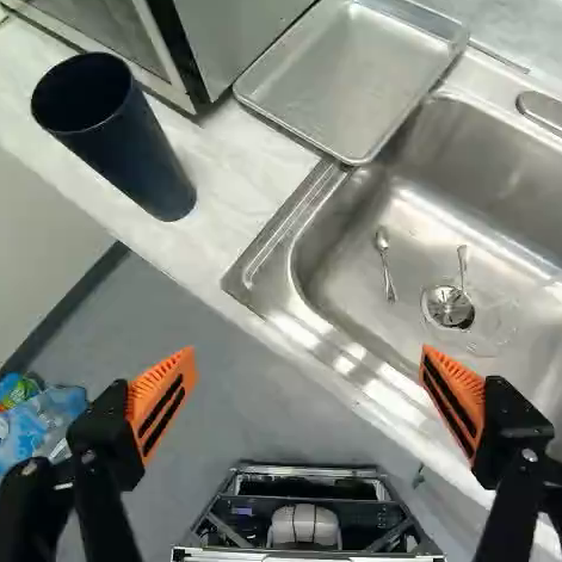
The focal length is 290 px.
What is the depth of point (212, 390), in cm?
116.5
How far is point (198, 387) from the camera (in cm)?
116.9
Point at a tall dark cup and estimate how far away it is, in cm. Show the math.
Position in the image: (127, 146)
Edges: (96, 169), (148, 104)
Span in the image = √((148 − 96)² + (169 − 104)²) = 83 px
Physical span ≈ 7.8 cm
Distance from the camera = focal length × physical span / span in the image = 290 × 7.8 / 83 = 27.3 cm
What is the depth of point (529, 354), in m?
0.54
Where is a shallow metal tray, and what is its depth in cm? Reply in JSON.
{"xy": [347, 75], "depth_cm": 44.2}
